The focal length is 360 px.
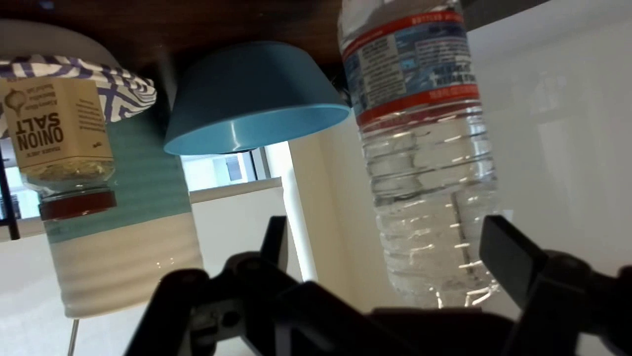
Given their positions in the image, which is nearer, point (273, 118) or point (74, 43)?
point (74, 43)

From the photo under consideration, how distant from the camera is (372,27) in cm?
18.9

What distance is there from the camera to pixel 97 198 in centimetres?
24.7

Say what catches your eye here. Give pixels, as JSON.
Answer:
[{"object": "bottle", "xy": [419, 154]}]

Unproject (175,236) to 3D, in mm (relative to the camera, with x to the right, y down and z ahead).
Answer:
(-136, 53, 344)

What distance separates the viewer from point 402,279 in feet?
0.619

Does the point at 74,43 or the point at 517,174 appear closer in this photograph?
the point at 74,43

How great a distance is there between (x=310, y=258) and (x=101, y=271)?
3.540 feet

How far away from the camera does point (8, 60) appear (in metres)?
0.179

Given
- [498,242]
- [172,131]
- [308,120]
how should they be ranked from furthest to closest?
[308,120]
[172,131]
[498,242]

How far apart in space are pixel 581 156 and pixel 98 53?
42.39 inches

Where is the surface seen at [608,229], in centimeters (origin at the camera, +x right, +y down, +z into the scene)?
(73.8, 12.3, 92.5)

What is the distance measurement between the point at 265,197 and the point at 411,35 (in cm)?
113.6

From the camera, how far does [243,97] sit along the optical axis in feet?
0.884

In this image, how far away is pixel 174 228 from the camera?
34.5cm

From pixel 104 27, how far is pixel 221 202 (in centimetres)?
94.9

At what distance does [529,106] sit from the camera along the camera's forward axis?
3.255ft

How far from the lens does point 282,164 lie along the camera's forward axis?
1277 millimetres
